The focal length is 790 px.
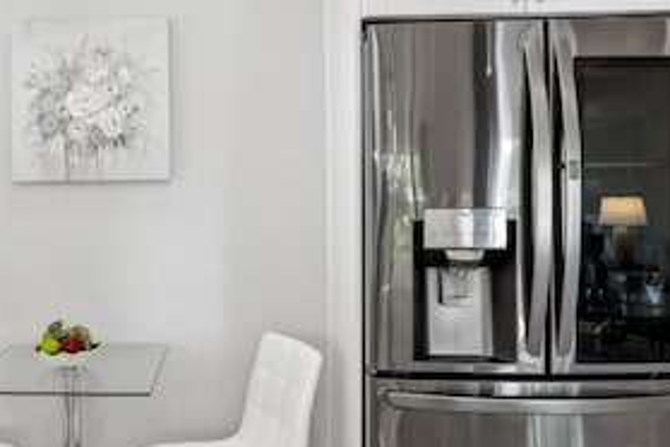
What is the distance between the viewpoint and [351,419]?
250 centimetres

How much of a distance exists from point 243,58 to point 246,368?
119 centimetres

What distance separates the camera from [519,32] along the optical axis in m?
2.24

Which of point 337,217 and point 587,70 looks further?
point 337,217

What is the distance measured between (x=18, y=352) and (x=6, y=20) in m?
1.28

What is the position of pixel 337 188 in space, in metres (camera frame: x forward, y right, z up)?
(2.81, 0.00, 0.12)

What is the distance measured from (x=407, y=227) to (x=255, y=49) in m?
1.15

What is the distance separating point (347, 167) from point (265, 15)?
2.74 ft

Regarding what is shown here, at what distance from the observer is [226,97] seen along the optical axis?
119 inches

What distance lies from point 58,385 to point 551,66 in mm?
1694

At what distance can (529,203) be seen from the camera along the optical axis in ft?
7.45

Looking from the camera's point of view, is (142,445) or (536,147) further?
(142,445)

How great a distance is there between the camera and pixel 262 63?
303cm

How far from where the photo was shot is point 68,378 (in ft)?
7.83

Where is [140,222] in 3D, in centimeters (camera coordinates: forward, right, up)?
(299, -76, 0)

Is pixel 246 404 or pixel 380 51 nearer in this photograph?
pixel 380 51

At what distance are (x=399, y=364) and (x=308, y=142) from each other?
3.56 feet

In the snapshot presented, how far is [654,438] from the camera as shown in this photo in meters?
2.37

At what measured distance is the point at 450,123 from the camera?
2.23 m

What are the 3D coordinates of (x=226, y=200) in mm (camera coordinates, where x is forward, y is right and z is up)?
(3032, -424, 89)

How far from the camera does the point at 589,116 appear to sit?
2.29 metres
